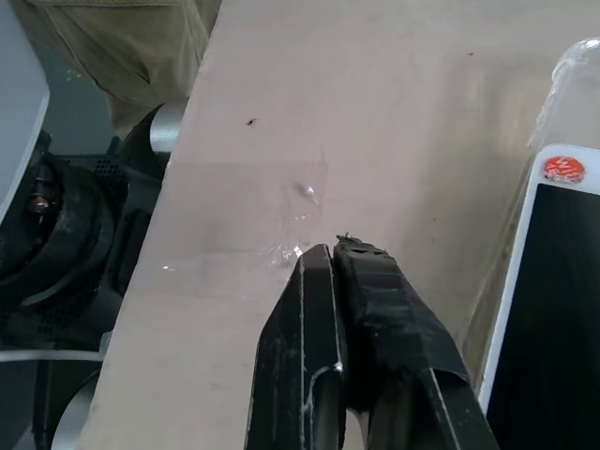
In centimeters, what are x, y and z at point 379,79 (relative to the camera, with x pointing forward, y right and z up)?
(14.2, 3.2, 5.6)

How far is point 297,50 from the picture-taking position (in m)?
0.157

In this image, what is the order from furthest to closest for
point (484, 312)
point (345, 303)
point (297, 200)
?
point (297, 200)
point (484, 312)
point (345, 303)

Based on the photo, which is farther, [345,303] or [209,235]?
[209,235]

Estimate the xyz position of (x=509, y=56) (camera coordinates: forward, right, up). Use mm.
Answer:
(132, 78, 61)

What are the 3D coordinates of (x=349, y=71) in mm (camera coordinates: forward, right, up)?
(147, 21, 61)

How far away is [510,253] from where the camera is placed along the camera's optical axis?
104 millimetres

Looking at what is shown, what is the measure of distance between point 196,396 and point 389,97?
123 millimetres

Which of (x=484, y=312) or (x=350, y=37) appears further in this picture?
(x=350, y=37)

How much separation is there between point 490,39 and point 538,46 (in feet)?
0.053

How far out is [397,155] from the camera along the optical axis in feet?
0.423

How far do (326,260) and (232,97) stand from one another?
4.15 inches

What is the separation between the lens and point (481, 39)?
0.452ft

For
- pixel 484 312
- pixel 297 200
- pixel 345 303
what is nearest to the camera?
pixel 345 303

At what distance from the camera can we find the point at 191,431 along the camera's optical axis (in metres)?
0.109

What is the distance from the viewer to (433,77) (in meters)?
0.137

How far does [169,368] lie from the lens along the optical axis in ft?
0.388

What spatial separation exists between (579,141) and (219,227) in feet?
0.398

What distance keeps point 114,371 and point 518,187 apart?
0.473ft

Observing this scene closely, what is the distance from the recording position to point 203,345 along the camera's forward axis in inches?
4.68

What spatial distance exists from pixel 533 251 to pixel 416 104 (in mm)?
64

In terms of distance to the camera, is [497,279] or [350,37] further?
[350,37]

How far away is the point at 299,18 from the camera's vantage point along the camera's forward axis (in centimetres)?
16.3
